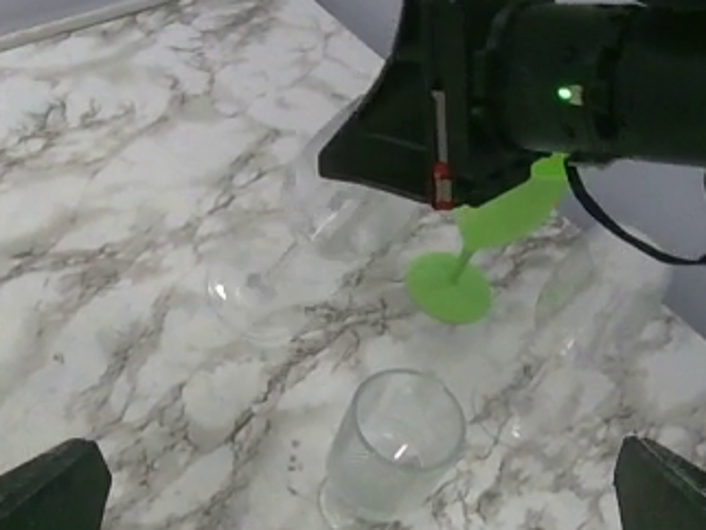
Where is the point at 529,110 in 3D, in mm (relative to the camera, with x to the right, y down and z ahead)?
(67, -58, 328)

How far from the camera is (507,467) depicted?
0.612m

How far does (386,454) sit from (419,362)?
0.625 feet

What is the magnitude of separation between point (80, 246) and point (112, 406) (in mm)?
138

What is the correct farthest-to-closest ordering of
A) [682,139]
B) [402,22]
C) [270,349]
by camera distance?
[270,349]
[402,22]
[682,139]

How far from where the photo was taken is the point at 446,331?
682mm

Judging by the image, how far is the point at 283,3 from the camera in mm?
917

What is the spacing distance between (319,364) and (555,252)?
0.270 metres

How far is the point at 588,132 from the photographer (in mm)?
317

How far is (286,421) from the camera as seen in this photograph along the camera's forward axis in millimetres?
590

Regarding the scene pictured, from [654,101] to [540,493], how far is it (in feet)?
1.244

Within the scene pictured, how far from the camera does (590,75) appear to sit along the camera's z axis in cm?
30.8

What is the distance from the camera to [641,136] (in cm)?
30.6

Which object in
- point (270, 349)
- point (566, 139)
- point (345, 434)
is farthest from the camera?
point (270, 349)

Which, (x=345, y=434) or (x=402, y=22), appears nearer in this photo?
(x=402, y=22)

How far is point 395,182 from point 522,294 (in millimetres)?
371

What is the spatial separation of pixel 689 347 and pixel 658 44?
51.2 cm

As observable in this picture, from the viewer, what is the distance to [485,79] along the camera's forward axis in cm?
33.0

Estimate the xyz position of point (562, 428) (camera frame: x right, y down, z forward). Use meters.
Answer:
(0.162, 0.126, 0.647)

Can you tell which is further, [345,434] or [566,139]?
[345,434]

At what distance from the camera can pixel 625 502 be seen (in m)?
0.141

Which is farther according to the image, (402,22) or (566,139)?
(402,22)

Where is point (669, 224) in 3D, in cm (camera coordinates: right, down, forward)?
(29.2, -3.7, 78.3)
